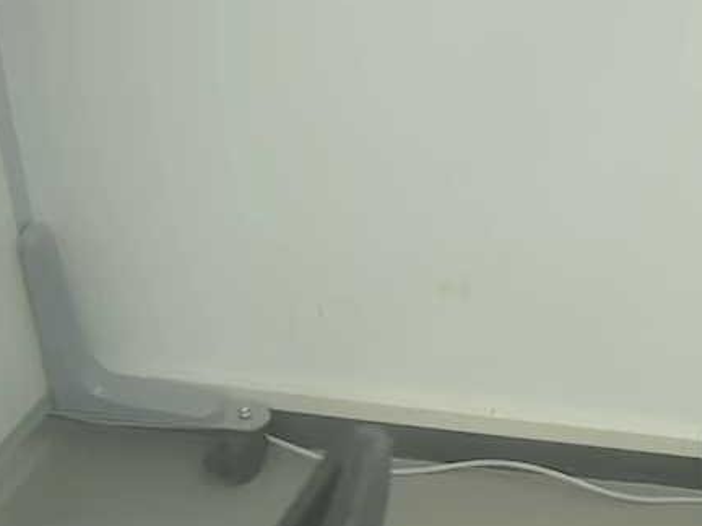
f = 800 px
[INFO] the point at [60, 377] range from camera (centimetres): 87
[INFO] camera depth of the point at [280, 351] (centimetres): 87
[INFO] sensor-to-point at [23, 388] distance (centimetres): 84
[INFO] distance camera to the point at [151, 52] (centimetres): 76
[INFO] depth at the point at [117, 223] (centimetres): 84
[INFO] range to the point at [473, 437] (centimetres): 85
